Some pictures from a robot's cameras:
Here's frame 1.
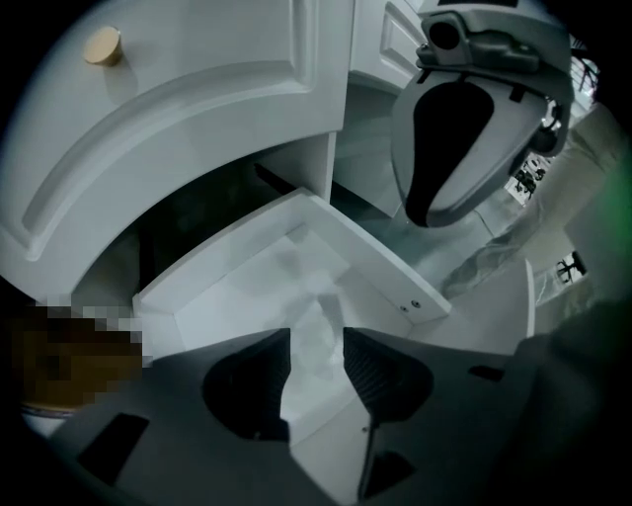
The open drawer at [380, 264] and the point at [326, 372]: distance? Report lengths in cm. It's about 18.0 cm.
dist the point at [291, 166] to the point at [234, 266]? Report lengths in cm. Just about 22.3 cm.
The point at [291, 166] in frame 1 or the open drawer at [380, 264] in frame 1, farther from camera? The point at [291, 166] in frame 1 is deeper.
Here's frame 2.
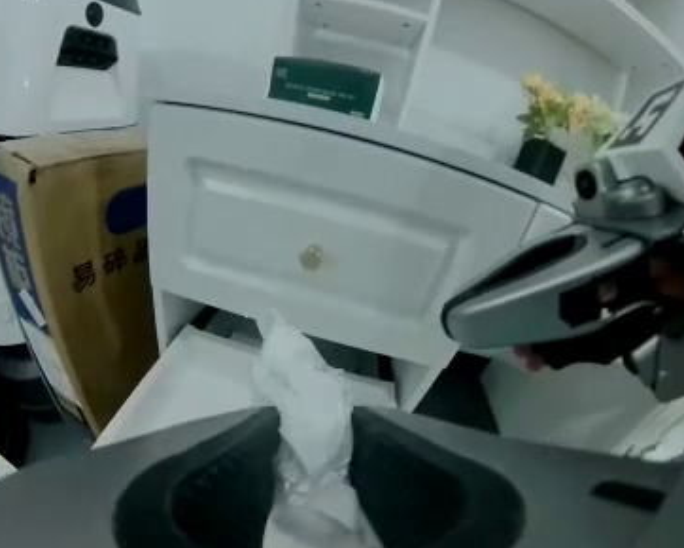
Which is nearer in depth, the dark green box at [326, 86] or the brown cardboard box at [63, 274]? The closer one is the brown cardboard box.
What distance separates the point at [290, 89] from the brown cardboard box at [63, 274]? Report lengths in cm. About 41.0 cm apart.
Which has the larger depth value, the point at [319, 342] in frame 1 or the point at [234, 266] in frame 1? The point at [234, 266] in frame 1 is farther.
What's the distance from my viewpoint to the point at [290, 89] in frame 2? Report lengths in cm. Close to 36.8 cm.
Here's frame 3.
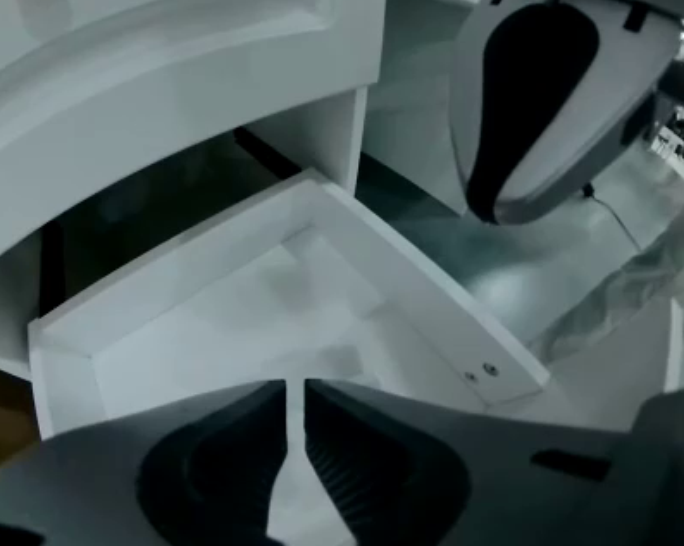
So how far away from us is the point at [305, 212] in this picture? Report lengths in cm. It's about 31.2 cm away.
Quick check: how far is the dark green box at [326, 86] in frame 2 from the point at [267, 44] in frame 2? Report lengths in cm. ~52.2 cm
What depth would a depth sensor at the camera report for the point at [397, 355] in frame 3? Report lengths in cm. 27.2 cm.
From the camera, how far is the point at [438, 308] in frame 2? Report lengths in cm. Looks like 30.2 cm.
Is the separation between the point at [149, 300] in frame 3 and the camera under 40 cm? yes
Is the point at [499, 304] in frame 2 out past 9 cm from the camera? yes
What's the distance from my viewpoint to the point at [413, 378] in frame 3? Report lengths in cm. 26.3 cm.
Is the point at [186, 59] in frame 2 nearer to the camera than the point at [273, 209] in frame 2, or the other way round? The point at [273, 209] in frame 2 is closer.
